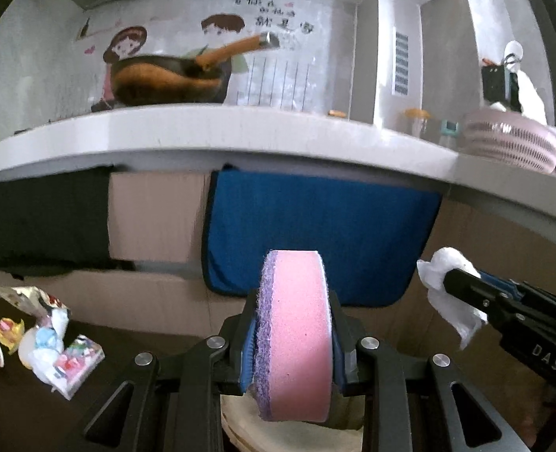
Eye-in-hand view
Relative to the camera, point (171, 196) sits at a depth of 11.6 inches.
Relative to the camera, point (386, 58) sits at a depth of 23.6 inches.
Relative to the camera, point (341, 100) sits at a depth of 32.0 inches.
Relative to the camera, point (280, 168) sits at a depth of 12.5 inches.
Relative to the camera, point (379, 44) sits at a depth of 22.9 inches.
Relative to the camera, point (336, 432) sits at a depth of 7.4 inches.
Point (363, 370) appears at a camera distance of 2.5 inches.
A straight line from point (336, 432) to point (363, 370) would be 8.8 inches long.
